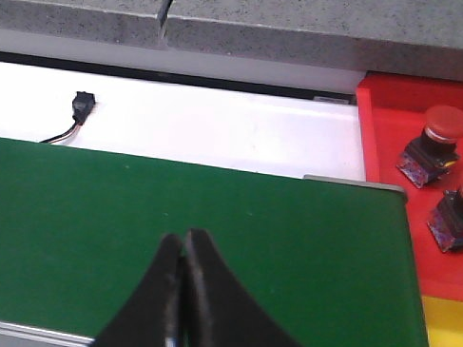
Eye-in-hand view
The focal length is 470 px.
**Question:** to line up with the yellow tray at pixel x=456, y=325, should the gripper go left or right?
**Answer:** Right.

**Question:** Without touching the camera, which way should the red button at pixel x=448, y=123 be moved sideways so that it's centred horizontally in the frame?
**Answer:** Left.

**Question:** Should the gripper move down or up in the image to line up with the yellow tray at pixel x=456, y=325?
**Answer:** Down.

**Question:** Which way does the yellow tray at pixel x=456, y=325 have to go in the picture to reach the red button? Up or down?
**Answer:** Up.

